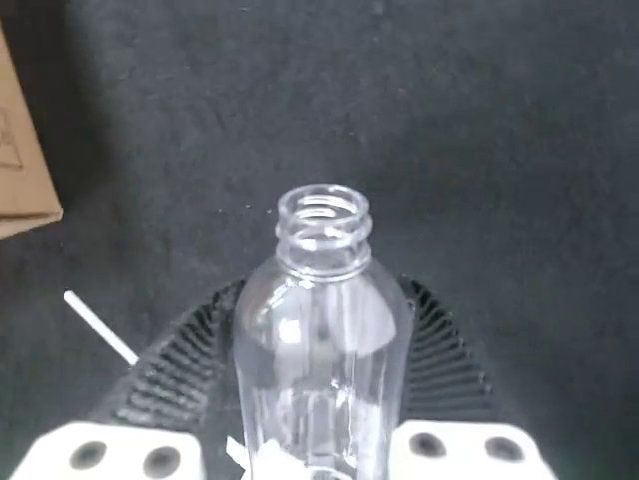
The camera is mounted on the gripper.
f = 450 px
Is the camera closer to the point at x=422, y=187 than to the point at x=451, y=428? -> No.
